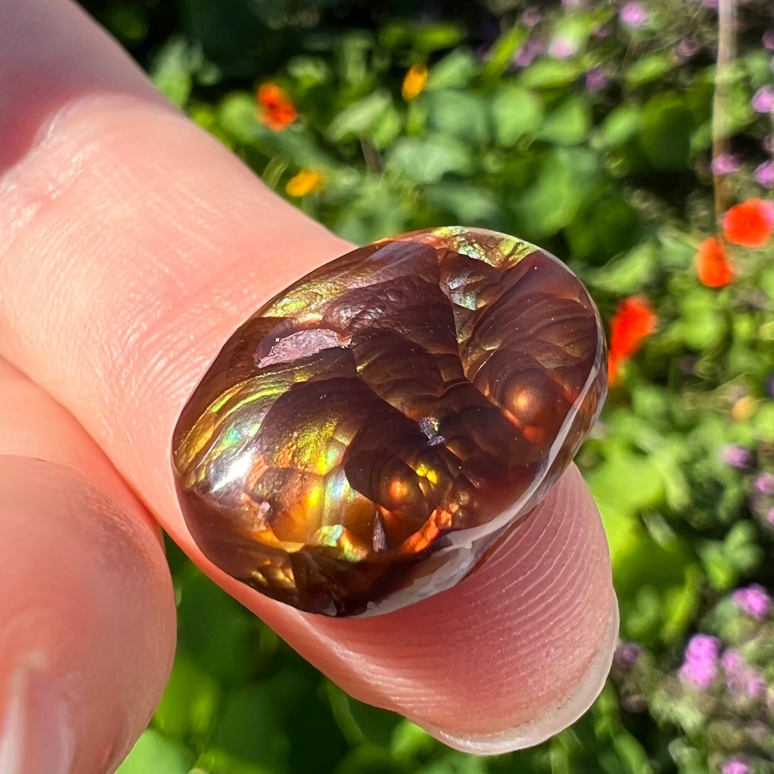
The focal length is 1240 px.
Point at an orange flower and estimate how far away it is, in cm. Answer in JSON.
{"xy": [629, 331], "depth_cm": 54.6}
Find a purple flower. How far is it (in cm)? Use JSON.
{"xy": [700, 661], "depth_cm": 50.5}
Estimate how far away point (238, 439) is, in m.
0.339
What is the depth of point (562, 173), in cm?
56.4
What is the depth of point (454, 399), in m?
0.343
